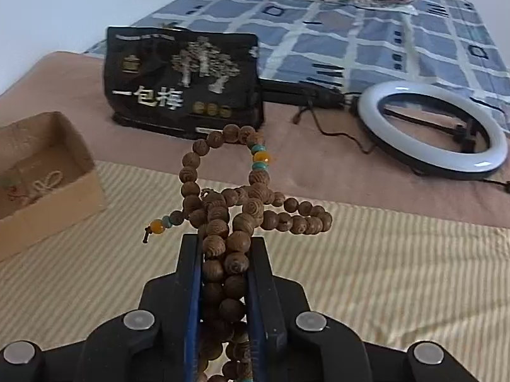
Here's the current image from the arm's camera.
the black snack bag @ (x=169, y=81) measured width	0.15 m.
